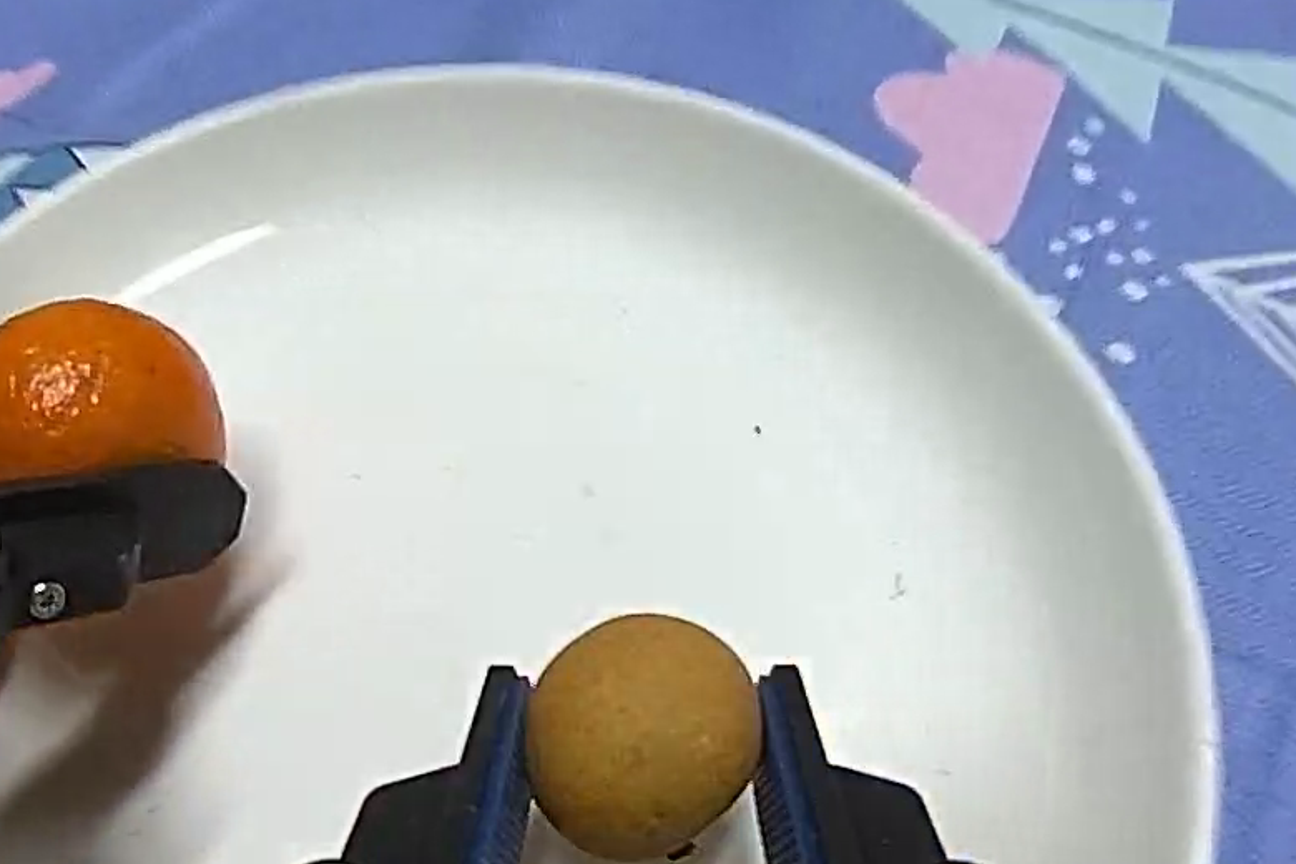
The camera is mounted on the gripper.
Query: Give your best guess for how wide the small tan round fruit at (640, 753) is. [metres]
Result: Looks like 0.026 m.
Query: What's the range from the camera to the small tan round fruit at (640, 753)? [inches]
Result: Roughly 4.1 in.
